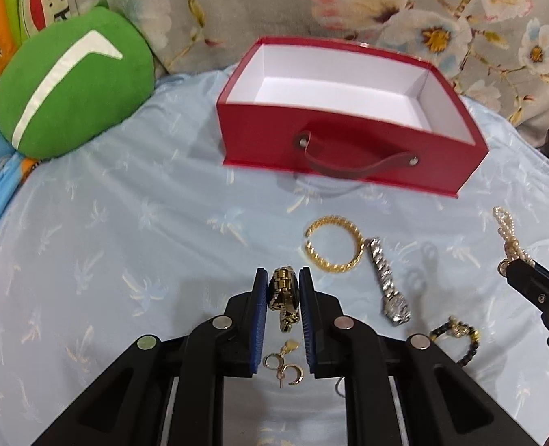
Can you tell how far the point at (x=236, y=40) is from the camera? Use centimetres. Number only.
39.1
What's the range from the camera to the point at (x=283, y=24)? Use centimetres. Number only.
36.6
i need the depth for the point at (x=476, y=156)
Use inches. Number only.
8.6
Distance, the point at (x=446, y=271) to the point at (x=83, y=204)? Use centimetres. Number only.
44.4
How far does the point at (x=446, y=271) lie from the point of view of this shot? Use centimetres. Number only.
21.7
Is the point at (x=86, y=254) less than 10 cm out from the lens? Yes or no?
No.
